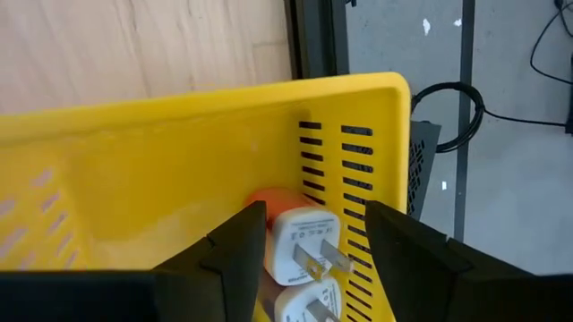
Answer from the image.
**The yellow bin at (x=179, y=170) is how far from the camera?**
approx. 124 mm

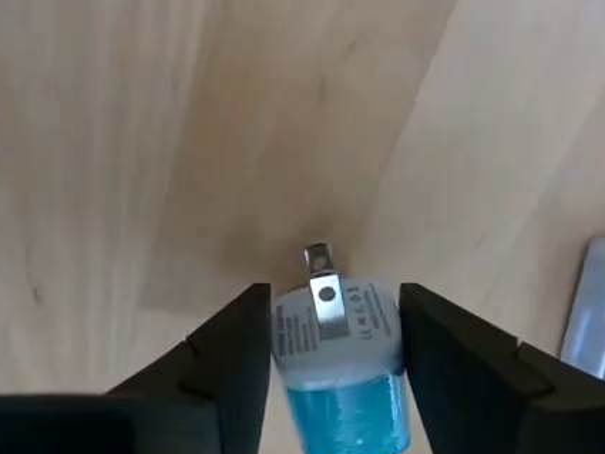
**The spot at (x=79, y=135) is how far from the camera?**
approx. 83 mm

